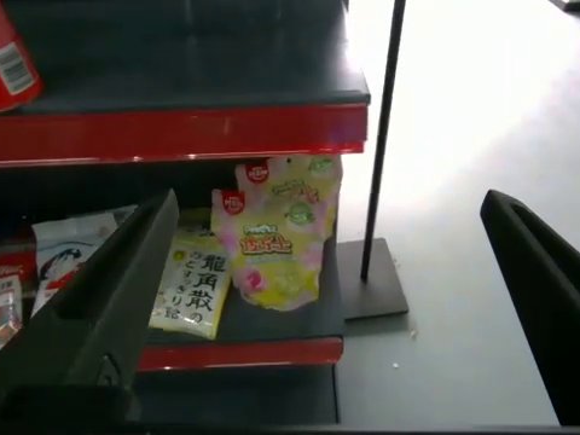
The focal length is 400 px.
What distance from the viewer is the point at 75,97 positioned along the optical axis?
0.332 m

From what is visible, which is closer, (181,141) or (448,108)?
(181,141)

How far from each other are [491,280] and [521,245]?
134.4 cm

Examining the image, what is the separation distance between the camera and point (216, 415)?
93.2 centimetres

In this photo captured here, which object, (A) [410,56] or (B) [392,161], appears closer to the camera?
(B) [392,161]

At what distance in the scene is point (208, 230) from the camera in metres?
0.748

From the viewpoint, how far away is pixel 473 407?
3.435ft

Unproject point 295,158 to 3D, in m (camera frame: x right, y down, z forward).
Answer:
(0.008, -0.091, 0.619)

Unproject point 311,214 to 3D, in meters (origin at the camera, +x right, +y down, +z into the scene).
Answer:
(0.029, -0.004, 0.555)

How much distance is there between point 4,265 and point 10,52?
1.719 feet

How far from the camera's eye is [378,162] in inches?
35.88

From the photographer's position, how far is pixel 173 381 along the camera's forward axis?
3.226ft

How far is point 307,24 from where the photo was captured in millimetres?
426

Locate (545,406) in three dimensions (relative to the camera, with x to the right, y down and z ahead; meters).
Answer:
(0.679, 0.503, 1.037)

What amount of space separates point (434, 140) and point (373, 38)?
0.895 metres

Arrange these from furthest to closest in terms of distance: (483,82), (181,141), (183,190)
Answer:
(483,82) > (183,190) > (181,141)

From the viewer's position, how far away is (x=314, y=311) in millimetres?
648

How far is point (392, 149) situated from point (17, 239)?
1392 millimetres

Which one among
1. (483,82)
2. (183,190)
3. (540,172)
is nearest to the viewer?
(183,190)

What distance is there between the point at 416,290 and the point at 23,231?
42.17 inches

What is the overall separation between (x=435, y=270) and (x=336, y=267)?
2.461 feet

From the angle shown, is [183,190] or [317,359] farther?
[183,190]

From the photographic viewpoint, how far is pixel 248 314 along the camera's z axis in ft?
2.131
